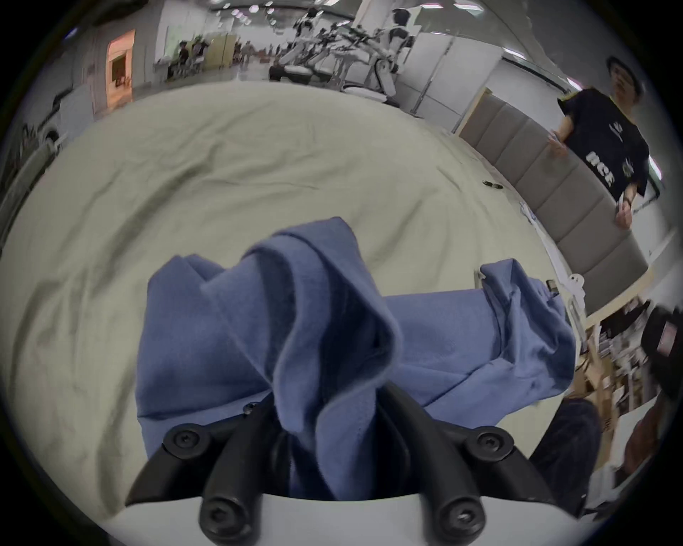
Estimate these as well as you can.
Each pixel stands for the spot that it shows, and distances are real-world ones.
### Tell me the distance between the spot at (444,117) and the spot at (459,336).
I'd say 3119mm.

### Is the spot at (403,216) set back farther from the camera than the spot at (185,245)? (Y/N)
Y

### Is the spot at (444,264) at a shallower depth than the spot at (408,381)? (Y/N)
N

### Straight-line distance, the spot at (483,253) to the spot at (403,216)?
That's roughly 130mm.

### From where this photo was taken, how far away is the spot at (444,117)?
1968mm from the camera.

